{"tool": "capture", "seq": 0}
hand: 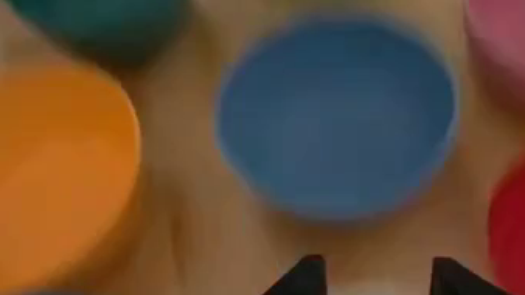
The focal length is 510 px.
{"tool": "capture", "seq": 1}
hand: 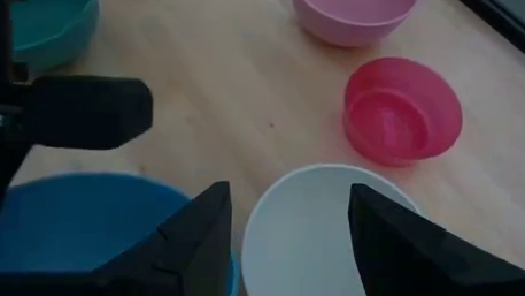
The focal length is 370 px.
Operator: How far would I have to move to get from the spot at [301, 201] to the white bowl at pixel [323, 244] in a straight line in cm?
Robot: 6.0 centimetres.
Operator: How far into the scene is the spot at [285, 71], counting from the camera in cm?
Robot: 44.1 centimetres.
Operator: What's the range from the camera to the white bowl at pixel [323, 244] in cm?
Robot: 35.7 centimetres.
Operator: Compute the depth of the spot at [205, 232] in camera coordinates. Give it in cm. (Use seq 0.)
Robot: 36.3 centimetres.
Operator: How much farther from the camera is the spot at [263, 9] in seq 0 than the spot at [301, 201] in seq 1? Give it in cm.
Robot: 14.6 centimetres.
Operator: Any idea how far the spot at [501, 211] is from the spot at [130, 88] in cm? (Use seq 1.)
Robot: 38.4 centimetres.
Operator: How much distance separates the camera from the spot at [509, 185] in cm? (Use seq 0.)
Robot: 30.7 centimetres.
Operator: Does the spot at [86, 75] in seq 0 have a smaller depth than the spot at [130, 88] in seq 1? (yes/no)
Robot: No.
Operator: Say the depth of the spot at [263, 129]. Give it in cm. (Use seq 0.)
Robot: 36.1 centimetres.
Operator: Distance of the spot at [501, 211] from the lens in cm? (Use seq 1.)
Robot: 38.8 centimetres.
